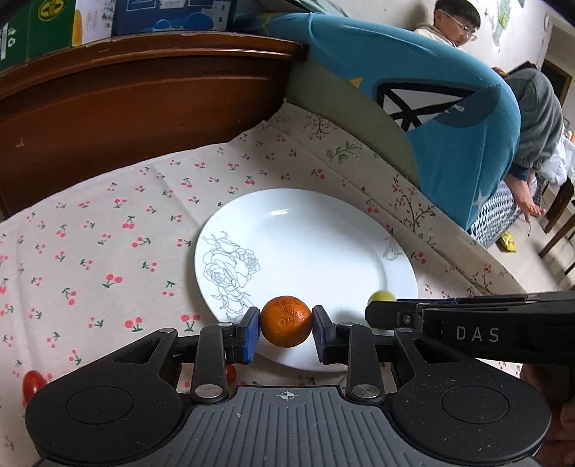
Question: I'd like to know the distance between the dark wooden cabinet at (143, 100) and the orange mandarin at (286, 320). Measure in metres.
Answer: Around 0.305m, point to point.

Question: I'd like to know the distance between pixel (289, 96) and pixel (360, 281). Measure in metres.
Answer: Around 0.297m, point to point.

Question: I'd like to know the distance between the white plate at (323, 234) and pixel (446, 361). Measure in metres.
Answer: Around 0.208m, point to point.

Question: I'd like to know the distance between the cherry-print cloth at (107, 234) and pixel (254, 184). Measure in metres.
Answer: Around 0.176m, point to point.

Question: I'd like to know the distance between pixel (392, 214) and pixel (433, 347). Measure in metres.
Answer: Around 0.224m, point to point.

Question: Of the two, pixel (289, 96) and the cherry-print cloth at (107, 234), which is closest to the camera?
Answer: The cherry-print cloth at (107, 234) is the nearer one.

